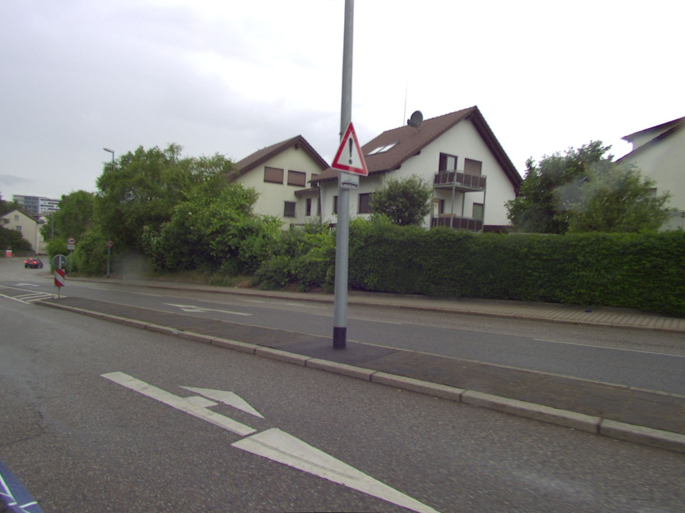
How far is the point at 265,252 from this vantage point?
897 inches

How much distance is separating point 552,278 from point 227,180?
73.6 feet

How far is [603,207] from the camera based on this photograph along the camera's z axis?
13.7 meters

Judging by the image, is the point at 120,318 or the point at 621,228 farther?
the point at 621,228

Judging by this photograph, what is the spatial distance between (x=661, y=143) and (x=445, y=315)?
17164mm

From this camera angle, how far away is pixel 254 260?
22.7 meters

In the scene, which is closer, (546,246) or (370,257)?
(546,246)

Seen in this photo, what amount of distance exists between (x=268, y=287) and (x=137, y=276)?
1565 centimetres

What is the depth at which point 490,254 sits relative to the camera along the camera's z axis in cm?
1402

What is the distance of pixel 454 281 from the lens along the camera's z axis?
15.0 metres

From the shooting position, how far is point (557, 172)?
22.0 metres

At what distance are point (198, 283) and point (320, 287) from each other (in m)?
9.67

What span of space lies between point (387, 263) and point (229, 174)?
57.1 ft

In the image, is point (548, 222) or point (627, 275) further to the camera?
point (548, 222)

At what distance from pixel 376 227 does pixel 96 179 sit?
26.0 m

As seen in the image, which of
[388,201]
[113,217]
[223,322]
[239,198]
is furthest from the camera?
[113,217]

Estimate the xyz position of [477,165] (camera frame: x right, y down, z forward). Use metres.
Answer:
(9.86, -6.47, 31.52)

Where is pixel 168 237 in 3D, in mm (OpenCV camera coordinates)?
(-11190, -1185, 27079)

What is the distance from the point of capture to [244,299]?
17.7 meters

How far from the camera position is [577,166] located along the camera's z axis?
20.6 metres

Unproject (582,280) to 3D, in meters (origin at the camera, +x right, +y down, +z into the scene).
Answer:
(6.90, 0.67, 12.45)

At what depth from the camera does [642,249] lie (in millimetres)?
11504

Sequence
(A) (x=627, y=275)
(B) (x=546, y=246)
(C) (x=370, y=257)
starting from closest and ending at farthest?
(A) (x=627, y=275), (B) (x=546, y=246), (C) (x=370, y=257)
